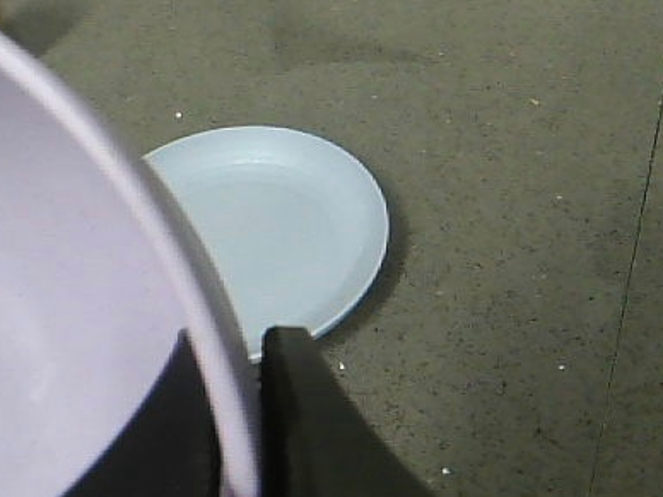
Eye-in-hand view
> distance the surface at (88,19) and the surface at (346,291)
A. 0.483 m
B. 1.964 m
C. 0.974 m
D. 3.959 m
A
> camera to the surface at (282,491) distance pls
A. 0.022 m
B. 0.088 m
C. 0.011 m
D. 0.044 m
B
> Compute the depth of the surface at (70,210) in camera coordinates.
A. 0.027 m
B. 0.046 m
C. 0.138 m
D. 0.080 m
C
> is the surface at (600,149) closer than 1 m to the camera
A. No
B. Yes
B
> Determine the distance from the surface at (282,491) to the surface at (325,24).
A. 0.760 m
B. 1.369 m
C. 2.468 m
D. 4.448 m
A
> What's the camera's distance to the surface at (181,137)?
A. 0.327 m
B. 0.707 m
B
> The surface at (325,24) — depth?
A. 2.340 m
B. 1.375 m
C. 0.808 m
C
